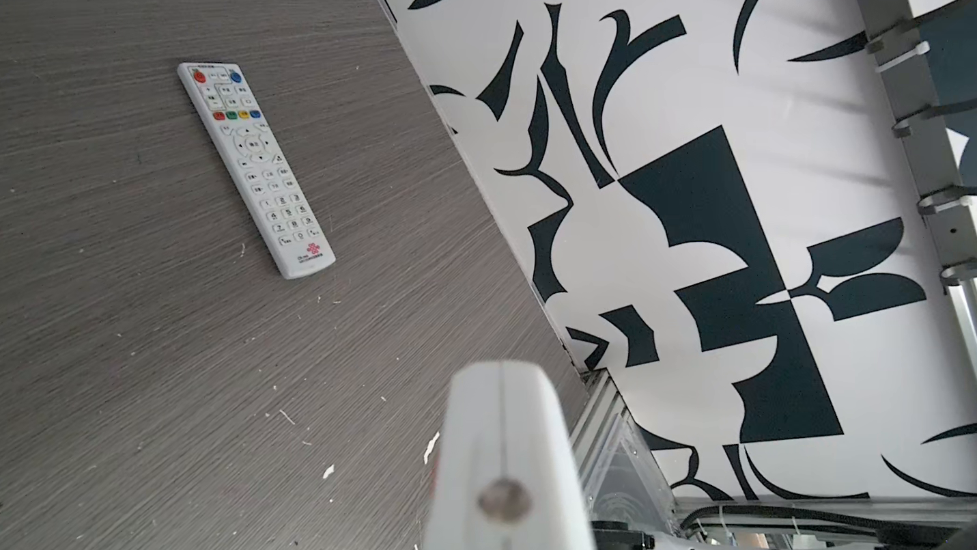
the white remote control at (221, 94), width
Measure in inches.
1.9 in
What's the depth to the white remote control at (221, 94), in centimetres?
38.8 cm
